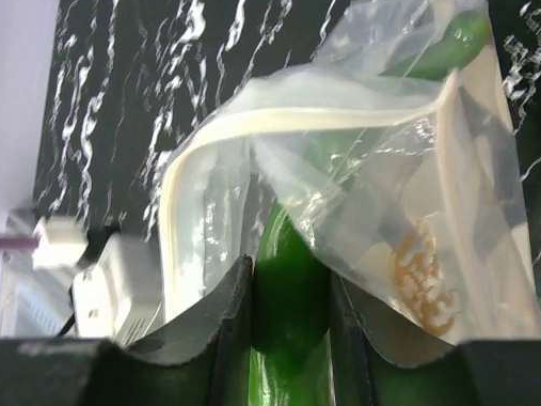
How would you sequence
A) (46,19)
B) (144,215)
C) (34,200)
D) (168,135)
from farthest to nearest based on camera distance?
(34,200) → (46,19) → (144,215) → (168,135)

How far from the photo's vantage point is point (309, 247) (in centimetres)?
12.5

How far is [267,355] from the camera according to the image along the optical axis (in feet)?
0.414

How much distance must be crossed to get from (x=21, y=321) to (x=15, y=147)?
26.1 centimetres

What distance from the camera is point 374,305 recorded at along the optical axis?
0.096 metres

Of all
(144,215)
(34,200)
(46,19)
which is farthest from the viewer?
(34,200)

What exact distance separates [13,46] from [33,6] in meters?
0.056

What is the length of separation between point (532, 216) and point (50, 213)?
1.878 feet

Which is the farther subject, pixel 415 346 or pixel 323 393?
pixel 323 393

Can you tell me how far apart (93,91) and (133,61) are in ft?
0.261

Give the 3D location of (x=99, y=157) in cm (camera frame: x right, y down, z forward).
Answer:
(-20.4, -5.4, 51.4)

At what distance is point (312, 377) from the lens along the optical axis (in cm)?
12.8

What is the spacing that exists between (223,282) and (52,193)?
54.1 centimetres

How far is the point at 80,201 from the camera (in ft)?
1.787

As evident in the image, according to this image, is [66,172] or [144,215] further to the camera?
[66,172]

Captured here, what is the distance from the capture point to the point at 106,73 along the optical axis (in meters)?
0.495

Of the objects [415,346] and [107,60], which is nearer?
[415,346]

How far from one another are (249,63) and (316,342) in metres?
0.305

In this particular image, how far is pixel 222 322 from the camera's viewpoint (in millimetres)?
88

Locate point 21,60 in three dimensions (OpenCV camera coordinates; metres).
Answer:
(-0.322, -0.185, 0.562)

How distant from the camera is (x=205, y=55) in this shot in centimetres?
40.9

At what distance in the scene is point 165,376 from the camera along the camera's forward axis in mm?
43

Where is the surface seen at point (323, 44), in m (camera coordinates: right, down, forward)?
(0.043, -0.127, 0.334)
